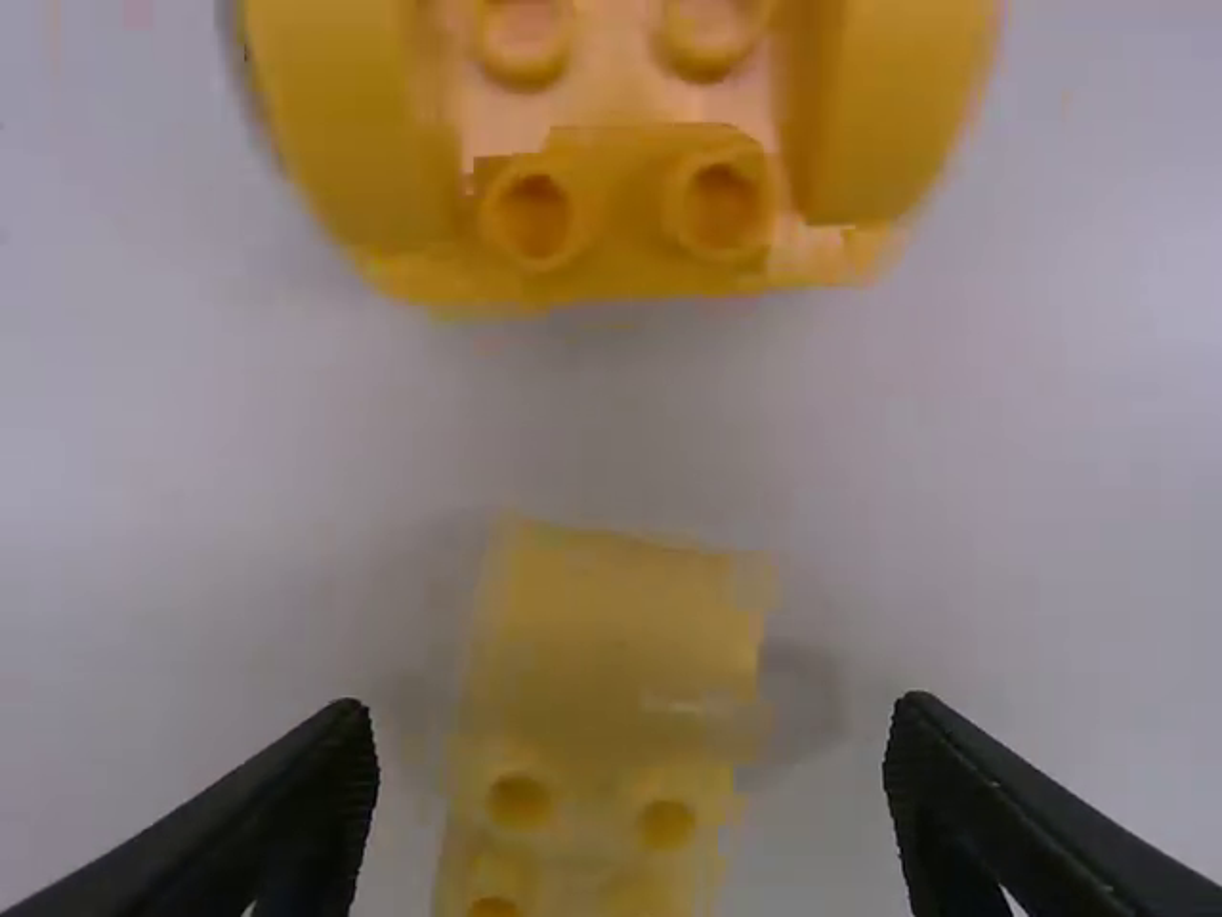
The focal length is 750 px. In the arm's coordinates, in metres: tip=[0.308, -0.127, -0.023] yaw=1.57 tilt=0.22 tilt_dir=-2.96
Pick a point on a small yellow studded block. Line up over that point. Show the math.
Small yellow studded block: pixel (613, 639)
Where the gripper would land: (631, 736)
Error right in the picture ≈ -0.002 m
Error up in the picture ≈ 0.014 m
Picture right, in the arm's axes = (cos(yaw), sin(yaw)) = (cos(1.57), sin(1.57)) = (0.001, 1.000)
Picture up, in the arm's axes = (-sin(yaw), cos(yaw)) = (-1.000, 0.001)
Move = error right · picture right + error up · picture up = -0.002 · (0.001, 1.000) + 0.014 · (-1.000, 0.001) = (-0.014, -0.002) m
New position = tip + move = (0.308, -0.127) + (-0.014, -0.002) = (0.294, -0.129) m
Distance to move = √((-0.014)² + (-0.002)²) = 0.014 m
Lined up already (within 0.02 m)? 0.014 < 0.02, so yes
